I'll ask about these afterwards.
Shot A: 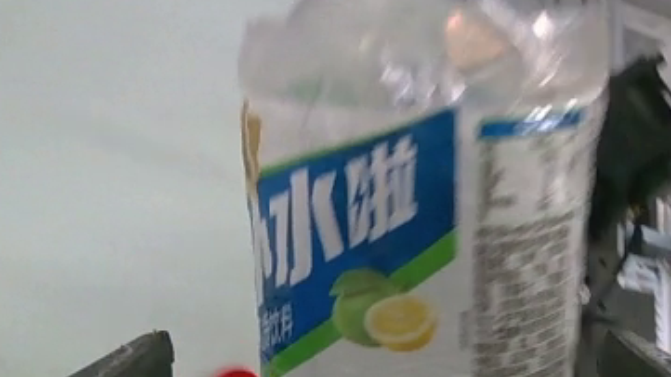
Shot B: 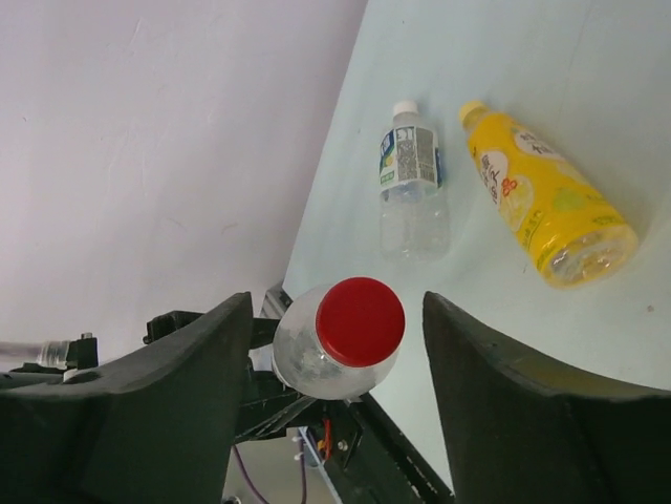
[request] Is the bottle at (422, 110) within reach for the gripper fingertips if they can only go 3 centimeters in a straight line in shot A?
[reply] No.
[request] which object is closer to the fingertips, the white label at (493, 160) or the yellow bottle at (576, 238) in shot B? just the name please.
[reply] yellow bottle
